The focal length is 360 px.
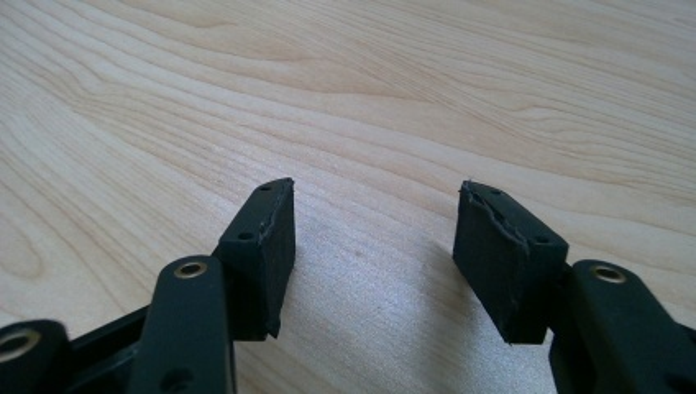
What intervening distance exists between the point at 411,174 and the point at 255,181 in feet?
0.180

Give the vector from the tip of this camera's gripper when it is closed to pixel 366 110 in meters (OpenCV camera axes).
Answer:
(-0.001, -0.042, 0.034)

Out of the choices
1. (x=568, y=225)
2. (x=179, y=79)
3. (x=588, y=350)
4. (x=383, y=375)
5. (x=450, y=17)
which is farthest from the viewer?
(x=450, y=17)

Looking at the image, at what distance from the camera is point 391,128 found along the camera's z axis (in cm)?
14.1

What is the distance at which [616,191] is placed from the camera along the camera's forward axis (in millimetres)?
128

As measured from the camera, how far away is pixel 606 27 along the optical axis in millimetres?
199

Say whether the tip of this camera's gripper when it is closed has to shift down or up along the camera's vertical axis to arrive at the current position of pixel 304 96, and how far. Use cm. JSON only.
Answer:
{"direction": "up", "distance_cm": 4.9}

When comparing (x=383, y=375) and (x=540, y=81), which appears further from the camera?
(x=540, y=81)

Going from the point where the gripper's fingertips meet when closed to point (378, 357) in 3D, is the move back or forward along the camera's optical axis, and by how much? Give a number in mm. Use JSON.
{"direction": "back", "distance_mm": 21}

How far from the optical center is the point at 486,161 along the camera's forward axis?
13.4 cm

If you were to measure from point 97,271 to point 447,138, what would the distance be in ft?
0.410

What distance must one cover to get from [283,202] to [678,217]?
5.35 inches

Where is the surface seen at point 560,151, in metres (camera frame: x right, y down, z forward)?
(0.083, -0.018, 0.139)

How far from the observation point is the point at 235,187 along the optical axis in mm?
120

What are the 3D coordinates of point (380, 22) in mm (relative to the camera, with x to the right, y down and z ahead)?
(17, -93, 189)

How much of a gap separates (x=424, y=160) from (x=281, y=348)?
8.1 centimetres

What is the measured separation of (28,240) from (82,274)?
0.023m

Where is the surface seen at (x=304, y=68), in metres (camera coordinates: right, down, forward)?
(-0.019, -0.058, 0.162)

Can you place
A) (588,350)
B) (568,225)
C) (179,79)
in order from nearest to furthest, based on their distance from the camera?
(588,350), (568,225), (179,79)

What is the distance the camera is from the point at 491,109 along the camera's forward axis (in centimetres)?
15.2

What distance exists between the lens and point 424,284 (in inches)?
4.09

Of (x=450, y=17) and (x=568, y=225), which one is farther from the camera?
(x=450, y=17)

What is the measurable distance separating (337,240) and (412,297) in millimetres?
28

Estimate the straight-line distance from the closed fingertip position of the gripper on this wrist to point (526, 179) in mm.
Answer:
60

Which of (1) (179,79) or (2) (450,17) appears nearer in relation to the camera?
(1) (179,79)

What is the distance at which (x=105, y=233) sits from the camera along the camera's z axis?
10.8 centimetres

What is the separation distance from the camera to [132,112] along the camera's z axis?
0.139m
